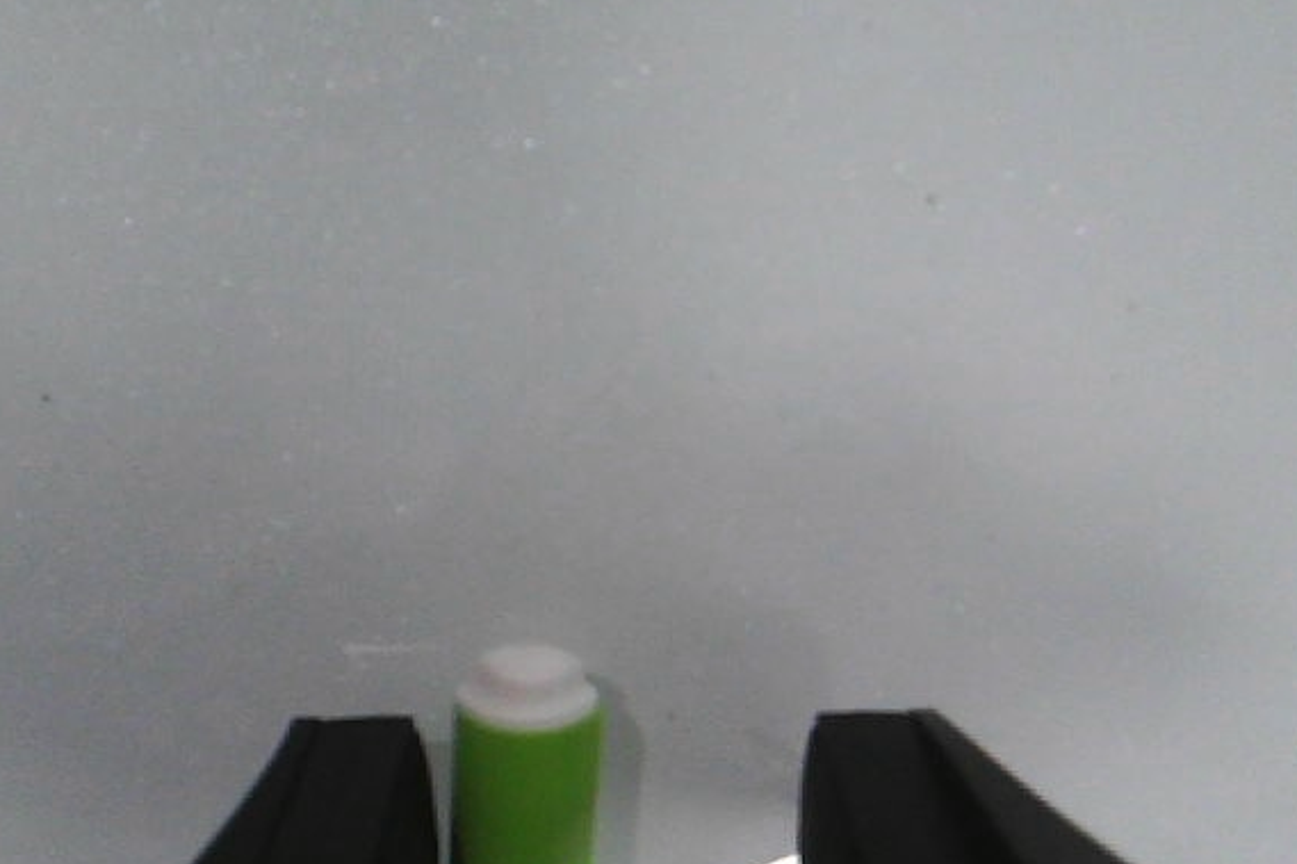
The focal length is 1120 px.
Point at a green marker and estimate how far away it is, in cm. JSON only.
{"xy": [532, 719], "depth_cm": 11.7}
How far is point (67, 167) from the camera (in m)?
0.122
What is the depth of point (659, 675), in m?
0.128
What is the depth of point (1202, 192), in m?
0.120
